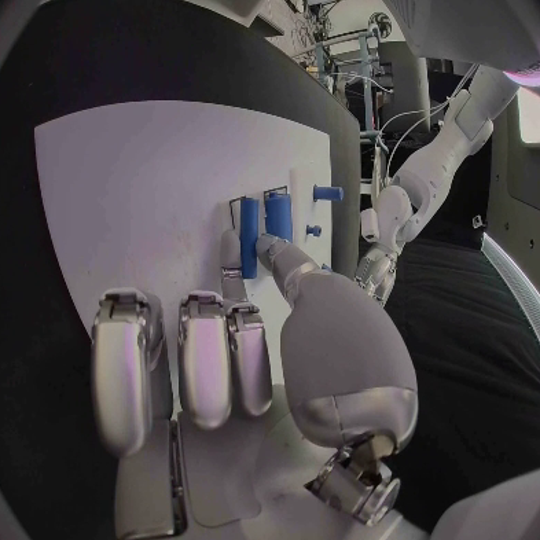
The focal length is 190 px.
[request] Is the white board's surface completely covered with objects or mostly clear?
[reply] The surface of the white board is mostly clear.
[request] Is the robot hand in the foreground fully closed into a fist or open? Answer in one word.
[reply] Open
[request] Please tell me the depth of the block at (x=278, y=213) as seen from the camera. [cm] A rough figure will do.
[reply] 16
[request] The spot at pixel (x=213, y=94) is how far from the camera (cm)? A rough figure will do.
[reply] 12
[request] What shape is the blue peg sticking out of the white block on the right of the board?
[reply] It is a cylinder.
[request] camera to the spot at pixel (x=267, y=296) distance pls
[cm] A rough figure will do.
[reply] 21
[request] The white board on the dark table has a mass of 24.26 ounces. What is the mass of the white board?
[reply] 24.26 ounces
